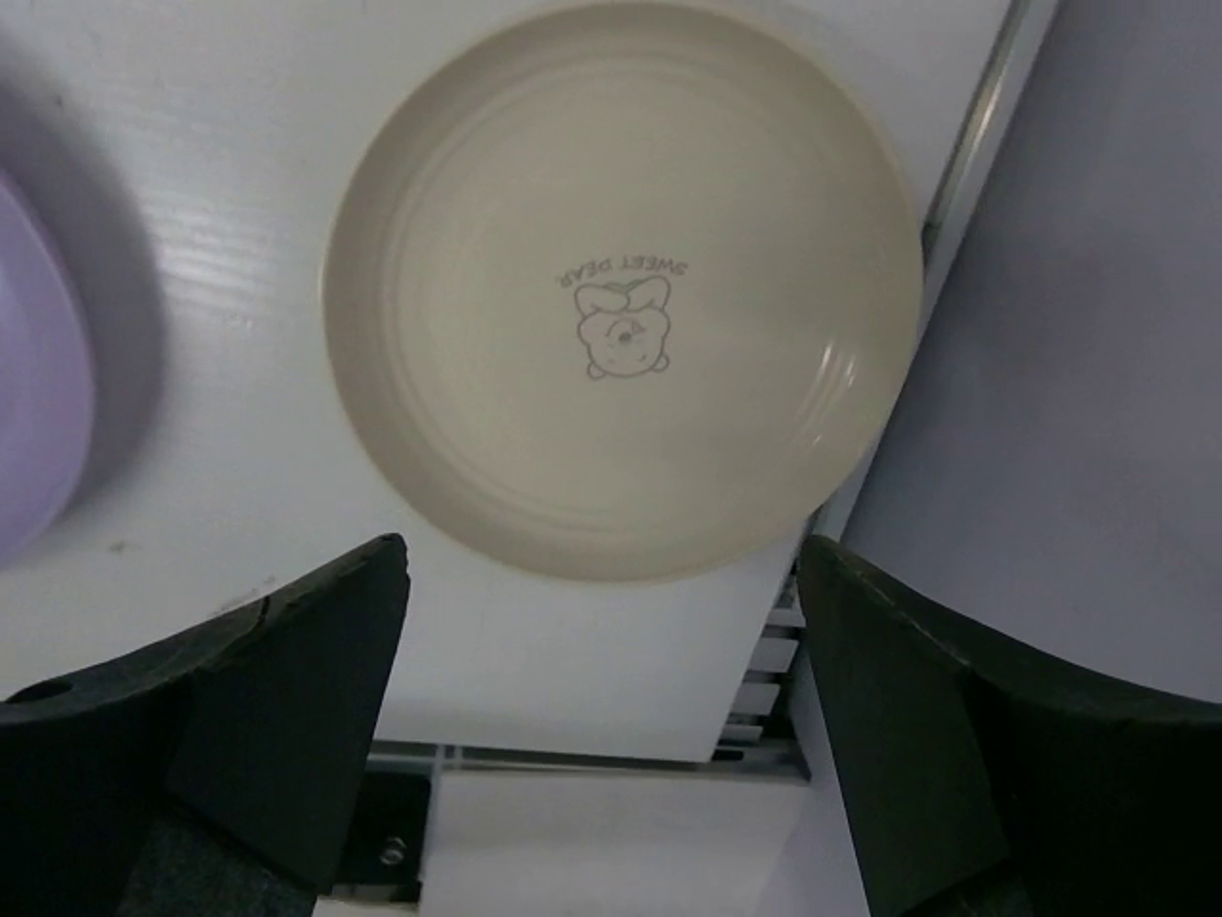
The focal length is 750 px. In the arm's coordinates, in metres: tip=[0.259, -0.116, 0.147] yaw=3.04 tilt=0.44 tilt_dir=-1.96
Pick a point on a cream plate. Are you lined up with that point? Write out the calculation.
Cream plate: pixel (621, 295)
Going straight down, the gripper lands at: (567, 342)
Error right in the picture ≈ 0.020 m
Error up in the picture ≈ 0.016 m
Picture right, in the arm's axes = (cos(yaw), sin(yaw)) = (cos(3.04), sin(3.04)) = (-0.995, 0.101)
Picture up, in the arm's axes = (-sin(yaw), cos(yaw)) = (-0.101, -0.995)
Move = error right · picture right + error up · picture up = 0.020 · (-0.995, 0.101) + 0.016 · (-0.101, -0.995) = (-0.022, -0.014) m
Goal = tip + move = (0.259, -0.116) + (-0.022, -0.014) = (0.237, -0.130) m
Length of the move = √((-0.022)² + (-0.014)²) = 0.026 m
Lined up (within 0.02 m)? 0.026 ≥ 0.02, so no
